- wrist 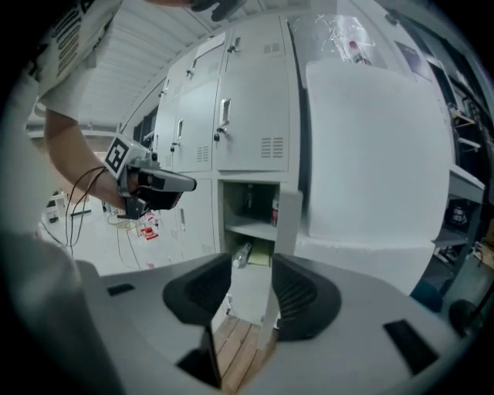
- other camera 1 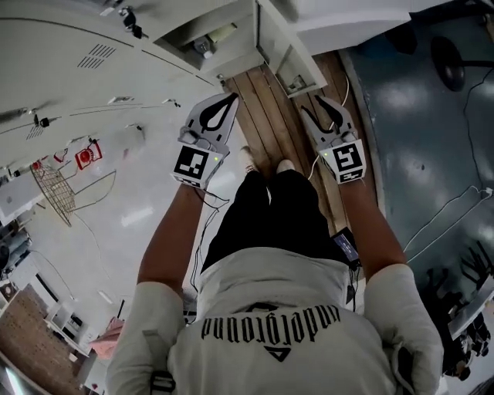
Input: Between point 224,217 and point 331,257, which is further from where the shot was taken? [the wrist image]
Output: point 224,217
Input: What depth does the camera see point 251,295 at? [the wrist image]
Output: about 42.6 centimetres
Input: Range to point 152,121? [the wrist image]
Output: about 217.8 centimetres
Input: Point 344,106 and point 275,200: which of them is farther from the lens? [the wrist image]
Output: point 275,200
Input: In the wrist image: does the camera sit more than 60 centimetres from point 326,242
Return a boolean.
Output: false
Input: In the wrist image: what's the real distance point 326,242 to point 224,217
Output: about 39.5 centimetres
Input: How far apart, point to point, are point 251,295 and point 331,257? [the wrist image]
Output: about 39.8 centimetres
